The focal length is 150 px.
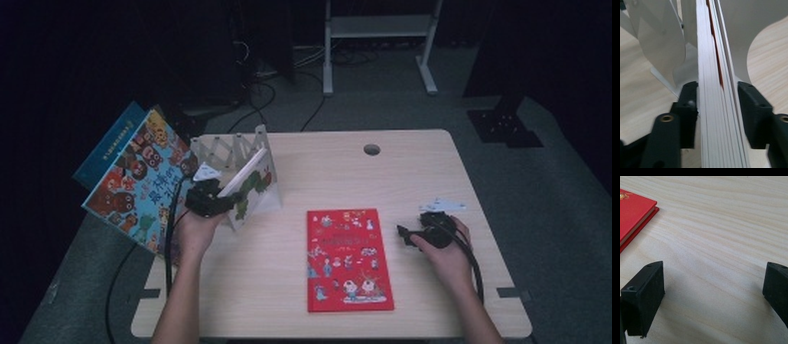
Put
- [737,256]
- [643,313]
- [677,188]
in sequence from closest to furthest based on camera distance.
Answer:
[643,313]
[737,256]
[677,188]

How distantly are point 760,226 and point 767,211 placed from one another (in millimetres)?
22

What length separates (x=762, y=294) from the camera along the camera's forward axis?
4.14 inches

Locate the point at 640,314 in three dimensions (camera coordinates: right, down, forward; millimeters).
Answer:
(-26, 23, 61)

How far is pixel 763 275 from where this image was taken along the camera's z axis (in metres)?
0.112

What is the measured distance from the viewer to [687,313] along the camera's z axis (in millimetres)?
96

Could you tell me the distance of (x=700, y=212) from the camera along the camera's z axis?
14.4 cm

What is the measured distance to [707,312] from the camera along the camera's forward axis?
0.318 ft

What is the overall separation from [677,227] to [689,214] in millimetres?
19

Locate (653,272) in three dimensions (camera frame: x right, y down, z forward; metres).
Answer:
(-0.025, 0.006, 0.075)

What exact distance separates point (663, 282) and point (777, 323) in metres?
0.076

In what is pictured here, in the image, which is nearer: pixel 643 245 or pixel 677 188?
pixel 643 245

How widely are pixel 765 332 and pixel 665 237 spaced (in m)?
0.101

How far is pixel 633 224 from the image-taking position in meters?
0.118

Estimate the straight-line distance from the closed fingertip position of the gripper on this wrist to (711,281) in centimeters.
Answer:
0.8

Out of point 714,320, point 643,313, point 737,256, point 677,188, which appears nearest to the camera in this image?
point 643,313

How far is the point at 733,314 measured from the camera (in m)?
0.097

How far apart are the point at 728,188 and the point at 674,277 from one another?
11.5cm

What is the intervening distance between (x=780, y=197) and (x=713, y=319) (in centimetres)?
14.0

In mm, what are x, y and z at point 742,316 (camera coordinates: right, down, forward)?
(24, 36, 96)

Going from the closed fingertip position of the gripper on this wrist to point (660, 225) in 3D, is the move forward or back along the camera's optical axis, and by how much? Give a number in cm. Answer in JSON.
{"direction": "forward", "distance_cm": 2.1}

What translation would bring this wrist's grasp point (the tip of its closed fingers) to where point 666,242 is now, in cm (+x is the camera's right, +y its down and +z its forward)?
(-3.6, -2.3, 1.2)

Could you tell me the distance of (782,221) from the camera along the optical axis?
5.55 inches

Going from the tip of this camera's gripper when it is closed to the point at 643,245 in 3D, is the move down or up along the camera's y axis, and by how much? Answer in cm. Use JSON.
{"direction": "up", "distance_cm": 2.1}

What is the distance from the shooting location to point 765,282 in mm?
97

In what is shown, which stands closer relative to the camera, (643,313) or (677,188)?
(643,313)
